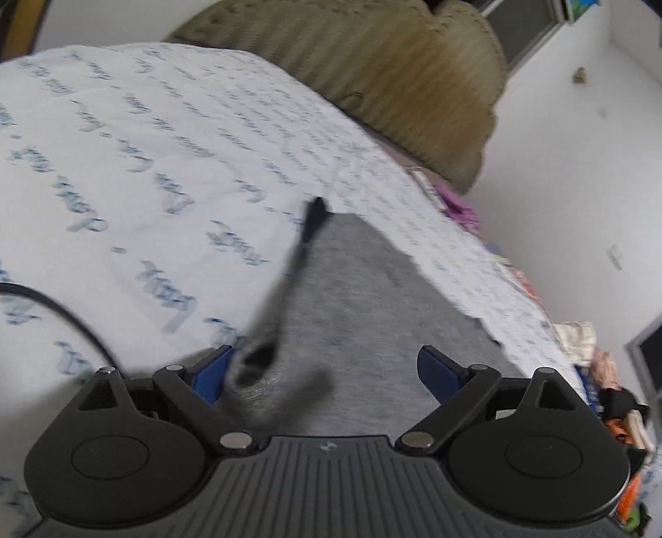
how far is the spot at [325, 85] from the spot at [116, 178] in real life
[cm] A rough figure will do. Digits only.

97

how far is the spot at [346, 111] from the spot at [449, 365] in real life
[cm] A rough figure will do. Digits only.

114

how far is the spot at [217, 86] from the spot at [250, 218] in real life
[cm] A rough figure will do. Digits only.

27

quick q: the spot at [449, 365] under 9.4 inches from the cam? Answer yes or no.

yes

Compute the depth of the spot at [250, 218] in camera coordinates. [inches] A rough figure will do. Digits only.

9

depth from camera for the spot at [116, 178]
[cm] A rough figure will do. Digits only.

16

